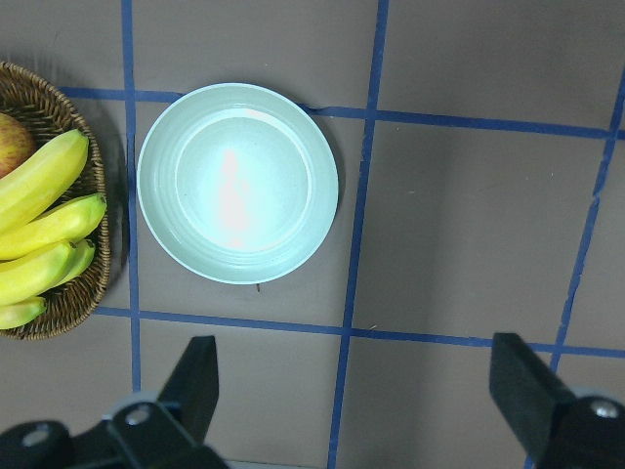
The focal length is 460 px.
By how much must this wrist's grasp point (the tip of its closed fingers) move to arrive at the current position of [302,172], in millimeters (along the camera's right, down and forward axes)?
(-29, -99, 296)

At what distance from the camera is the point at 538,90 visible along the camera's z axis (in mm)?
437

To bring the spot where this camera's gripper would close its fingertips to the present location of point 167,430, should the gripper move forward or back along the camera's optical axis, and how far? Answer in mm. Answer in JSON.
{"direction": "back", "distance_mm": 65}

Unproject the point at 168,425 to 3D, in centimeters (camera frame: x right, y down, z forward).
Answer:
(-3.2, 4.1, 9.7)

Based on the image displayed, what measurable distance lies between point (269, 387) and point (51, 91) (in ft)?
1.239

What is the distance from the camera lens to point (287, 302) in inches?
19.75

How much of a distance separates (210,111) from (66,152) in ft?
0.431

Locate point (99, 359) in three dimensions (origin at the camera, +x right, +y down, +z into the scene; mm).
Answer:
(-255, 145, 526)

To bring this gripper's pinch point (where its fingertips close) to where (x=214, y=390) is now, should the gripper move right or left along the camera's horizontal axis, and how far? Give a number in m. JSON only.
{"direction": "left", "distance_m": 0.044}

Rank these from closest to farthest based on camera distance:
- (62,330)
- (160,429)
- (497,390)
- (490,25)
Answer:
(160,429) → (497,390) → (490,25) → (62,330)

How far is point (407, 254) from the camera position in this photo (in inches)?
19.05

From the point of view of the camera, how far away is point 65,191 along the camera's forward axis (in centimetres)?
45.6

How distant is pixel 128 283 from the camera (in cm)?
50.0

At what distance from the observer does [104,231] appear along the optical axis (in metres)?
0.445

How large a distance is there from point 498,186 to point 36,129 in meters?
0.465

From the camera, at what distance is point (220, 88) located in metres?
0.420

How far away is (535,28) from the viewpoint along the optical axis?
42.3 cm

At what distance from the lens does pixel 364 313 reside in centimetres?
50.3

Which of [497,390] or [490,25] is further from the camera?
[490,25]

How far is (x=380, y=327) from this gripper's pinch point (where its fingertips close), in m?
0.359

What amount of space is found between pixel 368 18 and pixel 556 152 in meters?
0.226

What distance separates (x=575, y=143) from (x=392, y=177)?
183 millimetres

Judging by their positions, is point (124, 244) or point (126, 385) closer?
point (124, 244)

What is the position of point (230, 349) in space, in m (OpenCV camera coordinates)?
(-0.101, 0.132, 0.519)

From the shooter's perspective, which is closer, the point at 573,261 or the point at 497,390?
the point at 497,390

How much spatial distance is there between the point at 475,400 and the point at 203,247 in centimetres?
35.5

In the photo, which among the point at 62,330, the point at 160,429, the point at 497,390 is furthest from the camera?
the point at 62,330
